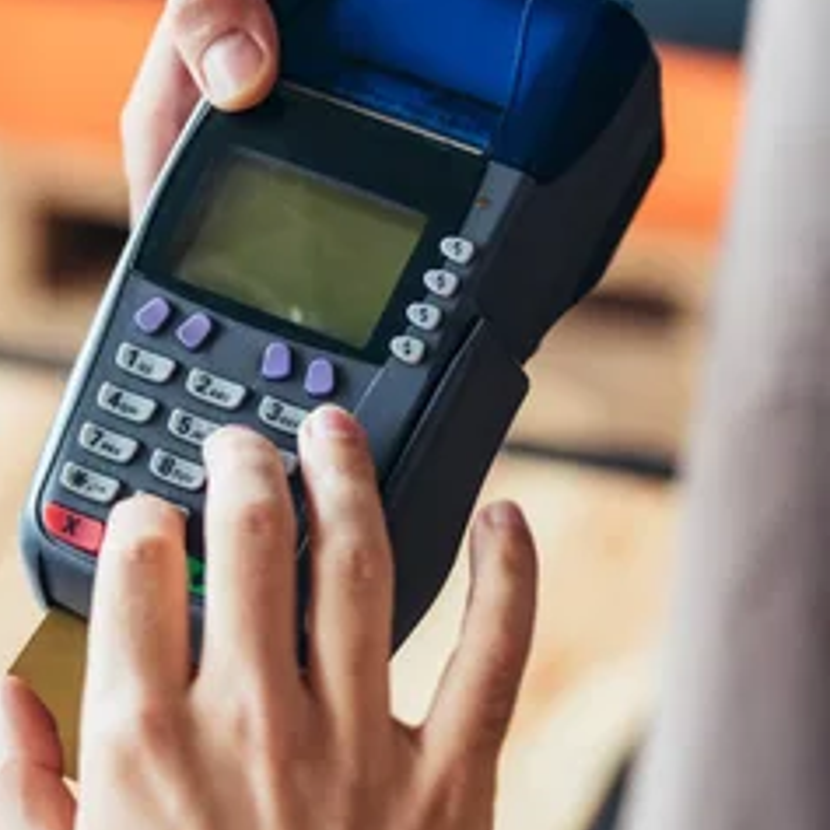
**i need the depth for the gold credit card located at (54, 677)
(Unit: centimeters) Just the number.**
104.6

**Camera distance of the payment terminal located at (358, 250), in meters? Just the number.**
1.069

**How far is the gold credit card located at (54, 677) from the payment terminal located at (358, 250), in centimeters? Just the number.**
12.7

